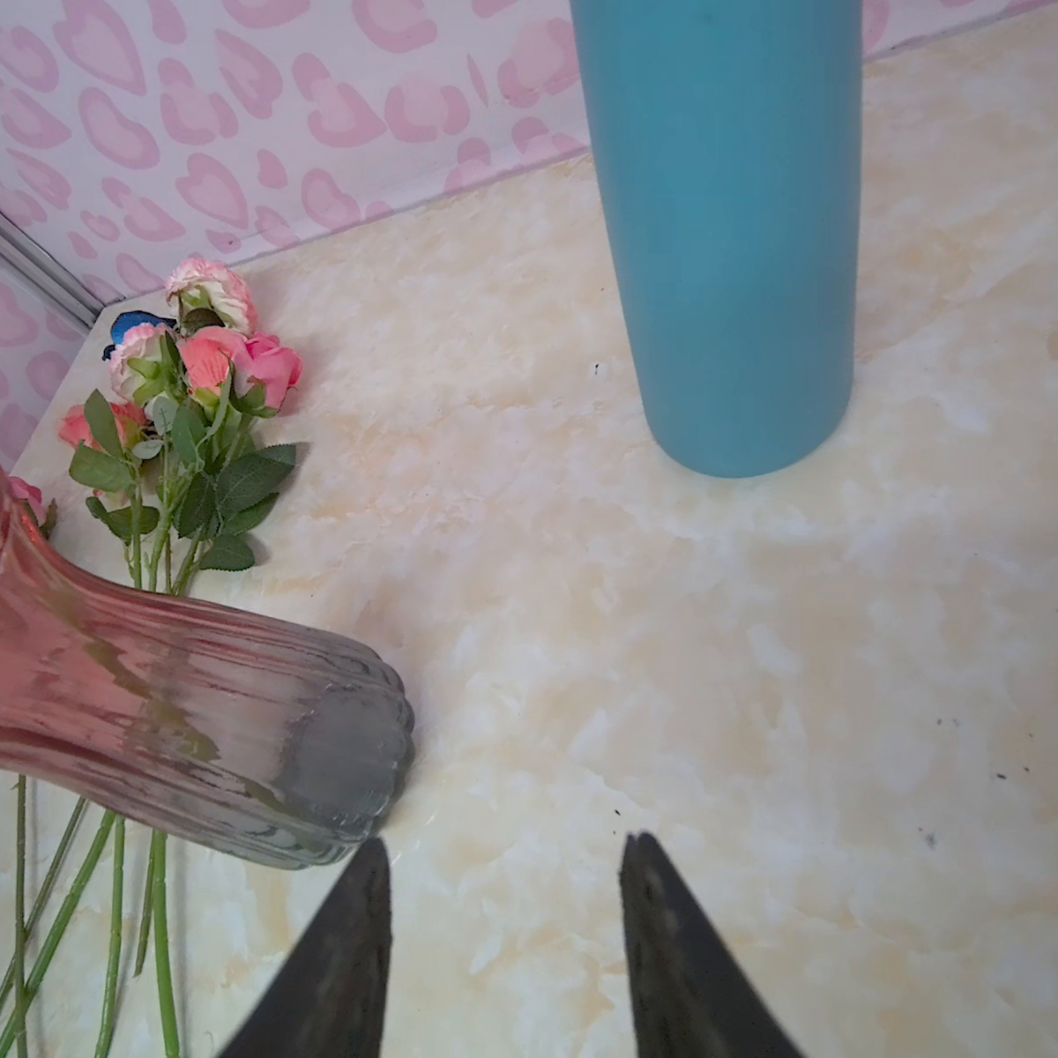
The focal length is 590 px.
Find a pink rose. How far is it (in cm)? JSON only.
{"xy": [210, 350], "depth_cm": 46.6}
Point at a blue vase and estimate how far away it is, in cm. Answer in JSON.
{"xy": [721, 85], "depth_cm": 15.6}
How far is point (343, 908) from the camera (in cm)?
7.7
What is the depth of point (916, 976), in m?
0.198
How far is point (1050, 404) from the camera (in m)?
0.258
